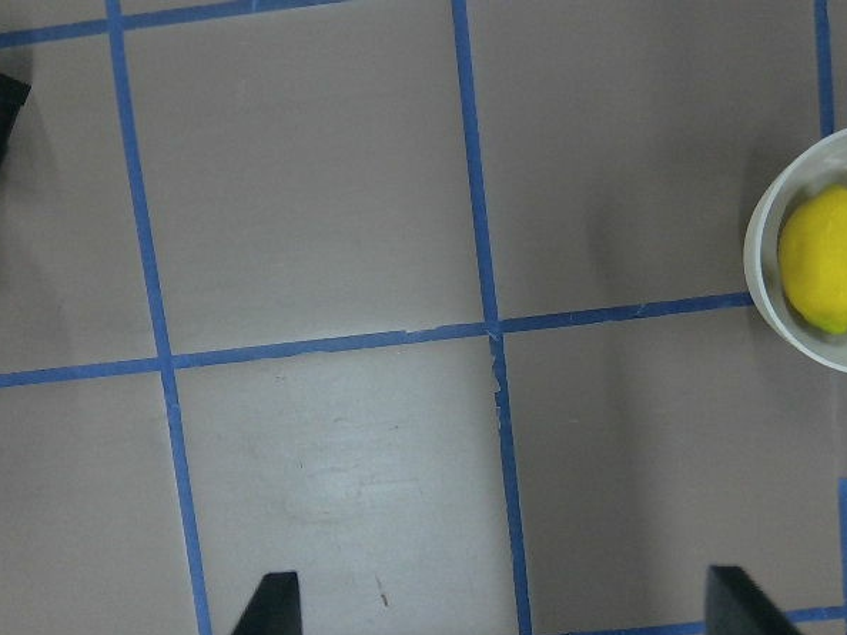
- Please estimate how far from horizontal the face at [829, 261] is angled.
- 21°.
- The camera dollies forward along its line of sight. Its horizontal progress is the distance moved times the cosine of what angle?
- 85°.
